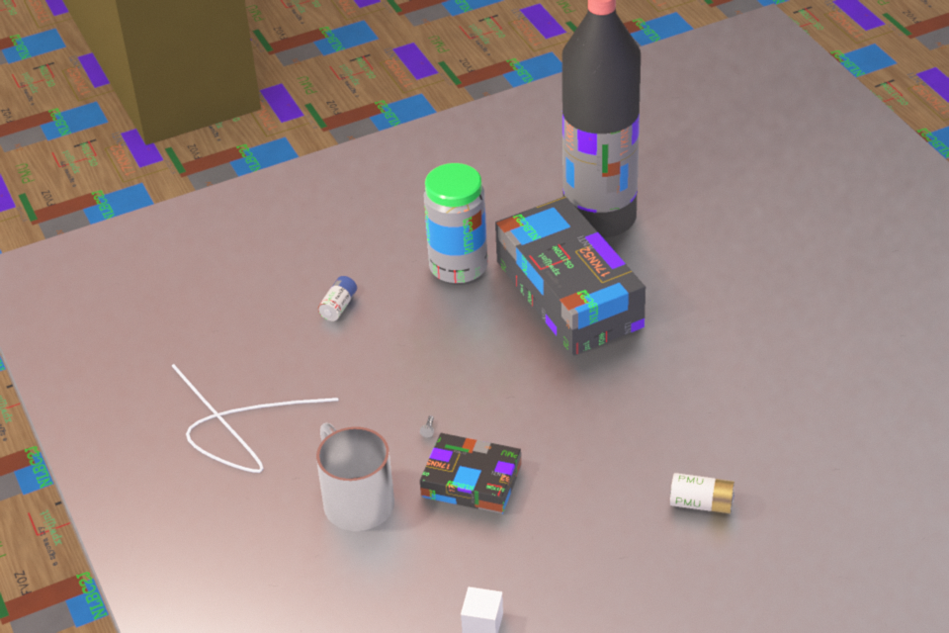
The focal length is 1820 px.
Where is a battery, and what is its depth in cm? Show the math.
Location: (337, 298)
Endpoints: (324, 318), (350, 278)
Apparent span = √((350 - 324)² + (318 - 278)²) = 48 px
Physical span ≈ 5.6 cm
Distance = focal length × physical span / apparent span = 1820 × 5.6 / 48 = 212.3 cm
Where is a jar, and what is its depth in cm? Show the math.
Location: (456, 223)
Endpoints: (452, 163), (458, 282)
Apparent span = √((458 - 452)² + (282 - 163)²) = 119 px
Physical span ≈ 13.9 cm
Distance = focal length × physical span / apparent span = 1820 × 13.9 / 119 = 212.6 cm
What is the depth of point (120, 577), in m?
1.808
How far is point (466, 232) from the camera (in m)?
2.043
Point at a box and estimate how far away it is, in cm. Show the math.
Location: (570, 275)
Endpoints: (532, 304), (607, 244)
Apparent span = √((607 - 532)² + (304 - 244)²) = 96 px
Physical span ≈ 10.8 cm
Distance = focal length × physical span / apparent span = 1820 × 10.8 / 96 = 204.8 cm
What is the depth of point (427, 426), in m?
1.919
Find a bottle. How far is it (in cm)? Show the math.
Location: (601, 120)
Endpoints: (562, 119), (639, 119)
Apparent span = 639 - 562 = 77 px
Physical span ≈ 8.6 cm
Distance = focal length × physical span / apparent span = 1820 × 8.6 / 77 = 203.3 cm
